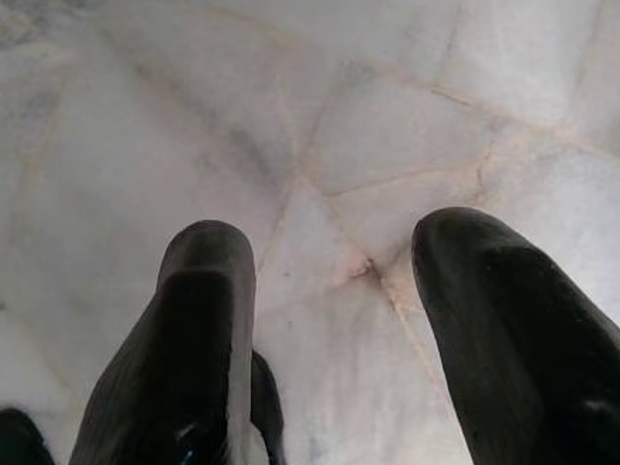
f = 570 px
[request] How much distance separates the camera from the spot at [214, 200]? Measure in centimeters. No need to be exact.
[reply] The spot at [214, 200] sits about 66 centimeters away.
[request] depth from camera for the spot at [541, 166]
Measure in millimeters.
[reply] 654 millimeters.
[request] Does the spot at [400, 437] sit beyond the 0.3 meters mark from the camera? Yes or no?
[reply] yes
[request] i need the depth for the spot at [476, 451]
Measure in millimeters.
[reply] Its depth is about 82 millimeters.
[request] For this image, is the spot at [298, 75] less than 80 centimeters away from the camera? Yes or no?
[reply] yes
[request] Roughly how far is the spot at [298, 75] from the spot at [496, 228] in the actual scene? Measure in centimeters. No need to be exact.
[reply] They're about 61 centimeters apart.
